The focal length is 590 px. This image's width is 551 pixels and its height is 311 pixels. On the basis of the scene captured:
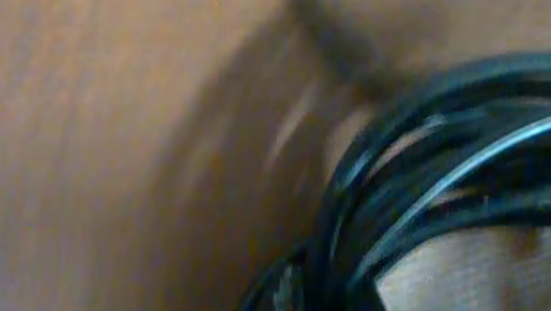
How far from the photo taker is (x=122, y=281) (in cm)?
10.5

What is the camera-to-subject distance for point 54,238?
10.4 cm

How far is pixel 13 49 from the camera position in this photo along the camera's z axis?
10.5cm

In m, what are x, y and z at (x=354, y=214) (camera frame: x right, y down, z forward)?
(0.014, 0.010, 0.100)

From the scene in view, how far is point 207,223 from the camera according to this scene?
0.107 meters

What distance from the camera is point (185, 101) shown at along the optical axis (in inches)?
4.26

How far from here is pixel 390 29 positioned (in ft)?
0.375

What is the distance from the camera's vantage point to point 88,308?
0.340 feet

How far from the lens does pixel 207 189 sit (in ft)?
0.353

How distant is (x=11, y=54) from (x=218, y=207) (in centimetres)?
4.5

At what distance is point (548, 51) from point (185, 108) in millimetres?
77

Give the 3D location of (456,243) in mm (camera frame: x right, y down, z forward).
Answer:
(35, 17, 113)

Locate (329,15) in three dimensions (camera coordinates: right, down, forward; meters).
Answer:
(0.011, -0.028, 0.113)

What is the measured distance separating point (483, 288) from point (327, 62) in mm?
53

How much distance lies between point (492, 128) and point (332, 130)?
0.030 meters

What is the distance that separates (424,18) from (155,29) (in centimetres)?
5.3

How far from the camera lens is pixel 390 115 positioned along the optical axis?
0.105 meters
